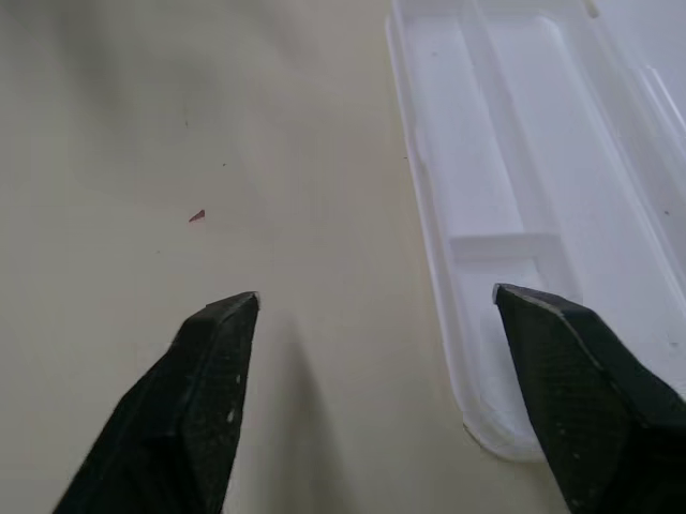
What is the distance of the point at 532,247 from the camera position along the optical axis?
0.487 feet

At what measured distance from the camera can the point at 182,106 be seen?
7.05 inches

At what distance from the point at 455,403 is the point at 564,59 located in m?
0.166

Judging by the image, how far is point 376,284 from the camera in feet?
0.472

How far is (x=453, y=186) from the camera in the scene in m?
0.158

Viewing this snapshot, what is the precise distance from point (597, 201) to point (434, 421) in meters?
0.105

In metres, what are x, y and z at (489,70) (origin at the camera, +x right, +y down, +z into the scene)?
(0.068, -0.083, 0.185)

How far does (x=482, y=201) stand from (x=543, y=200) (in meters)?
0.023

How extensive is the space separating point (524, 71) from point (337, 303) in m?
0.138

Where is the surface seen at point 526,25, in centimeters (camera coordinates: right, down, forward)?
(9.1, -11.1, 20.0)

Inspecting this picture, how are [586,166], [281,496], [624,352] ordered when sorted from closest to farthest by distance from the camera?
[624,352]
[281,496]
[586,166]

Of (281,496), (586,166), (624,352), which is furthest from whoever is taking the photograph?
(586,166)

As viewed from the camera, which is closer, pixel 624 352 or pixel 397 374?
pixel 624 352

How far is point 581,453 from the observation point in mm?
67

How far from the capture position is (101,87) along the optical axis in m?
0.186

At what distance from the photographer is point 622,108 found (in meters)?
0.181

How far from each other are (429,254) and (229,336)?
8.7cm

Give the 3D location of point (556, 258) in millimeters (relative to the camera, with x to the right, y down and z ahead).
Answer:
(77, 1, 147)

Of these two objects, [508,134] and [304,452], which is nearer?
[304,452]

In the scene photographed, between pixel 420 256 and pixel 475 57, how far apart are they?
4.08 inches

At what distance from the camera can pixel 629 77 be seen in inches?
7.35

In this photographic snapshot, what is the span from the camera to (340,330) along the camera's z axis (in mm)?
137

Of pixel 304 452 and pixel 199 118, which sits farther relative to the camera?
pixel 199 118
